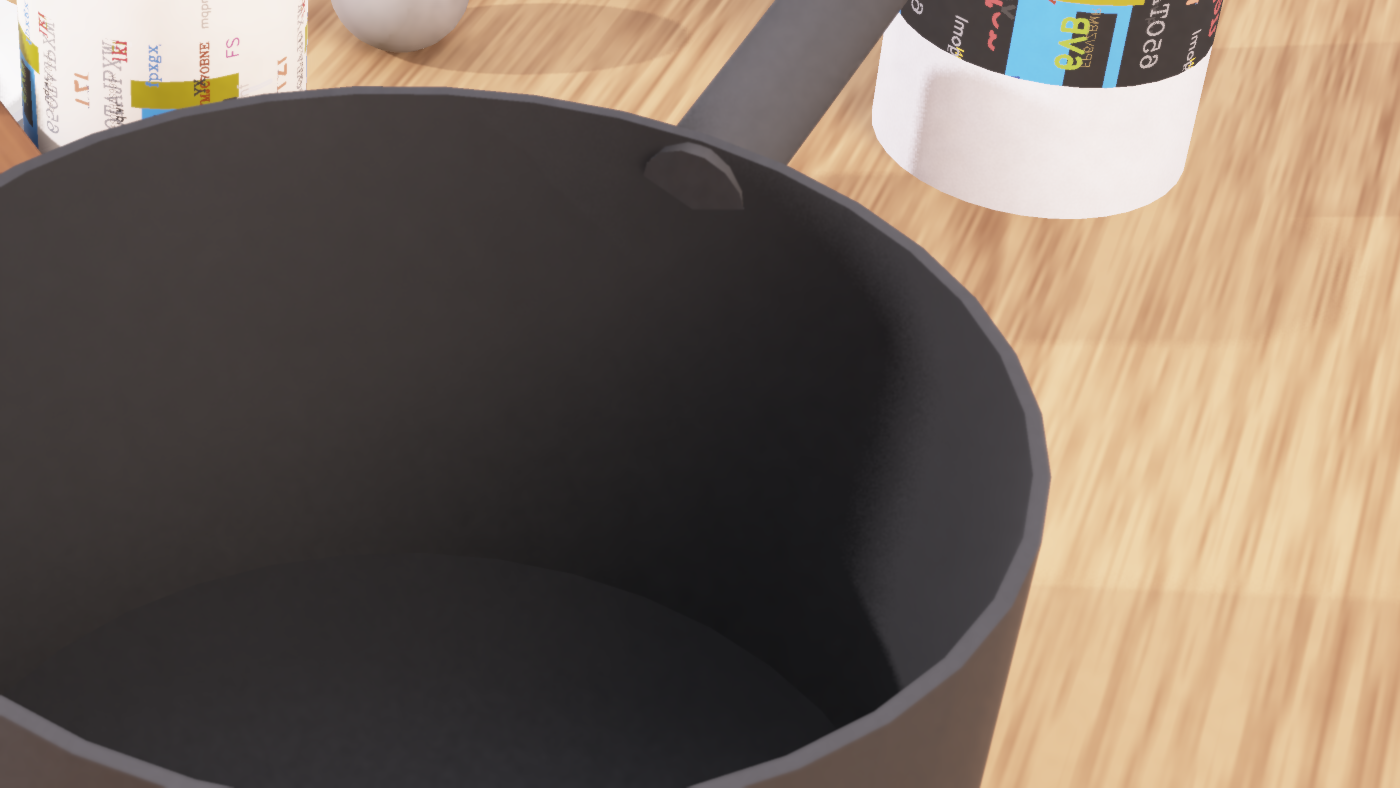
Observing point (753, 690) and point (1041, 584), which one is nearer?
point (753, 690)

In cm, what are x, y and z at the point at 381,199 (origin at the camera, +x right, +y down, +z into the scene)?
(-6.2, -3.8, 54.2)

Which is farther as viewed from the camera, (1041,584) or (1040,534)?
(1041,584)

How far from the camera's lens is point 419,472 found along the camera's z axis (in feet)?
1.905

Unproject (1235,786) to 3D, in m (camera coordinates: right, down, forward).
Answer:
(0.109, 0.080, 0.564)

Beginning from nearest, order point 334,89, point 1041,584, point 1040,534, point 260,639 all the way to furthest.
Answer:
point 1040,534 → point 334,89 → point 260,639 → point 1041,584

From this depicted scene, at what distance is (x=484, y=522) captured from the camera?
588mm

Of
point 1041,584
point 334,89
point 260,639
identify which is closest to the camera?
point 334,89

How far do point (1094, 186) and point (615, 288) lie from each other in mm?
222

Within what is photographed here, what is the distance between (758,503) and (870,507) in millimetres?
34

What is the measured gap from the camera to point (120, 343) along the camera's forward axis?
532 millimetres

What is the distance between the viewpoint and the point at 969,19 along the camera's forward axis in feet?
2.338

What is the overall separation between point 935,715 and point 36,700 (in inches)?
8.39

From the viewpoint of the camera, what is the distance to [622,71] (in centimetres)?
77.9

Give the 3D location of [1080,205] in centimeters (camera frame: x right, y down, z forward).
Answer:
(10.1, -5.0, 73.6)

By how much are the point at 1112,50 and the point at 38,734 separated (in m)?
0.406

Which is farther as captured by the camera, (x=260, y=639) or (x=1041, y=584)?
(x=1041, y=584)

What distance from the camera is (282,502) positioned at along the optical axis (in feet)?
1.891

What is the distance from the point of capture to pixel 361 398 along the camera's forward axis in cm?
56.8

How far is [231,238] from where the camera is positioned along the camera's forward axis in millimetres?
535

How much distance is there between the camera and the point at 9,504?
20.67 inches

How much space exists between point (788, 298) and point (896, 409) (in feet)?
0.106

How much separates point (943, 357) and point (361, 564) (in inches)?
5.99
